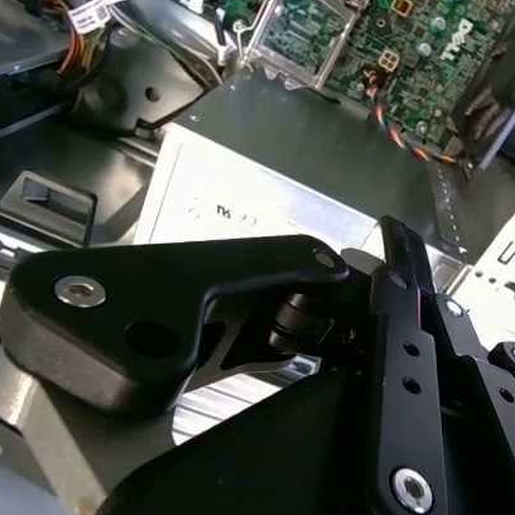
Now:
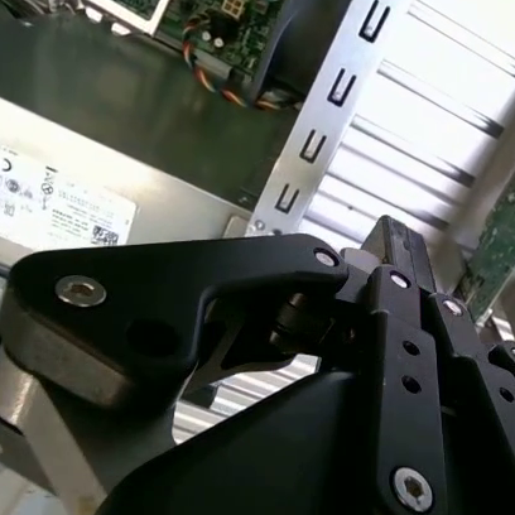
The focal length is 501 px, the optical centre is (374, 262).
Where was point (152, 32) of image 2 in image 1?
[318, 85]
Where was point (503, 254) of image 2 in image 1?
out of view
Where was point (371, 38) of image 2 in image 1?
out of view
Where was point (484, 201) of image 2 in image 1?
out of view
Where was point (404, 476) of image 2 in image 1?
on the gripper
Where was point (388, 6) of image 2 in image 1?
out of view
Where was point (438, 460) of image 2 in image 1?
on the gripper
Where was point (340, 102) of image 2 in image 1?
out of view
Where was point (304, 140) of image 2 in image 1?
out of view
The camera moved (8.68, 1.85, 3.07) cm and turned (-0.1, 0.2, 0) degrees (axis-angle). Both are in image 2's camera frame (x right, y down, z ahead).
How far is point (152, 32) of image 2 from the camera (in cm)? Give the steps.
In image 1: (318, 85)
Lens distortion: small
Corrected for the turn = (318, 85) rotated by (0.1, -0.2, 0) degrees = (316, 84)
Parallax in x = 316 - 152 = 164 px
Pixels from centre = 316 - 374 = -58 px
Depth = (focal length × move right - pixels from centre × move ahead) / parallax = (501 × 8.68 - (-58) × 3.07) / 164 = (4348.68 - (-178.06)) / 164 = 4526.74 / 164 = 27.6 cm
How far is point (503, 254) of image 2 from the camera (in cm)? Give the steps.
In image 1: out of view, so can't triangulate
Estimated depth ≈ 31.2 cm
